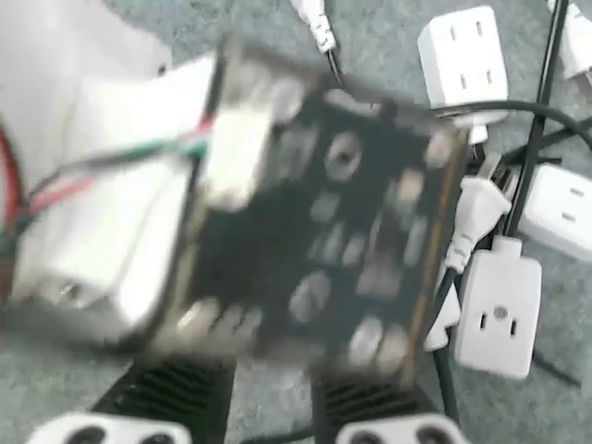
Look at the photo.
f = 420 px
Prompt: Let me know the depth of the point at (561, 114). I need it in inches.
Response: 7.4 in

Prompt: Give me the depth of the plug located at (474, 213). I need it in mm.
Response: 181 mm

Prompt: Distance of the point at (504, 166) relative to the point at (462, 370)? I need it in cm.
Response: 9.8 cm

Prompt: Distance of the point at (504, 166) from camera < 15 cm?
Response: No

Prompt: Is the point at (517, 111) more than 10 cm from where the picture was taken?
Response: Yes

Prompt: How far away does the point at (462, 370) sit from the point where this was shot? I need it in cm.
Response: 19.8 cm

